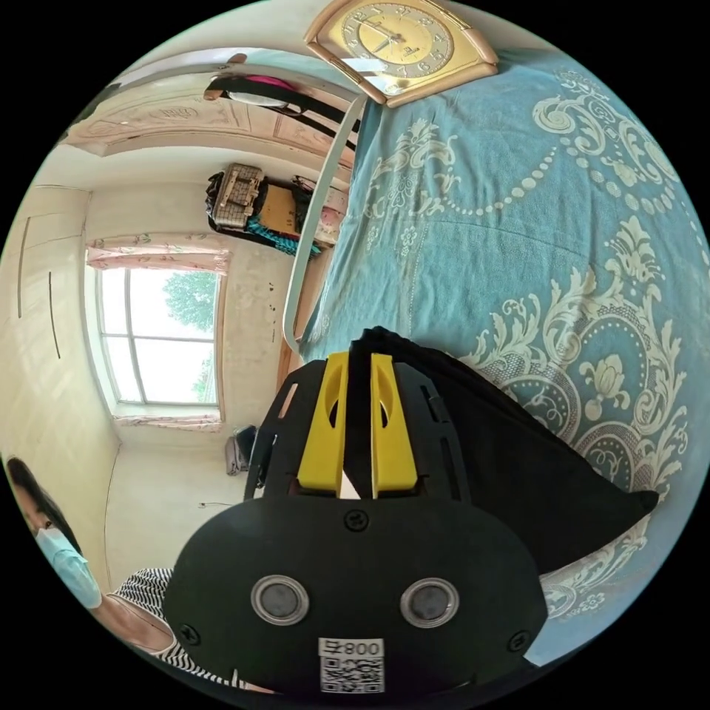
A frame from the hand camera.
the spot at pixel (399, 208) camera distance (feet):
1.3
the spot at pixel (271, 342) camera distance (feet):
11.7
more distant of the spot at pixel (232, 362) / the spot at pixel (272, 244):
spot at pixel (232, 362)
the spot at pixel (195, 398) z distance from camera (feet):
11.6
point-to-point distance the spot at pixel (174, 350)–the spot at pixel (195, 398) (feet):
3.8
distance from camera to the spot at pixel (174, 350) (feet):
9.5
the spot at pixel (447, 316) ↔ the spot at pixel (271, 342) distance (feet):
12.0
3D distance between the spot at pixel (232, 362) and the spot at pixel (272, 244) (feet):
7.2
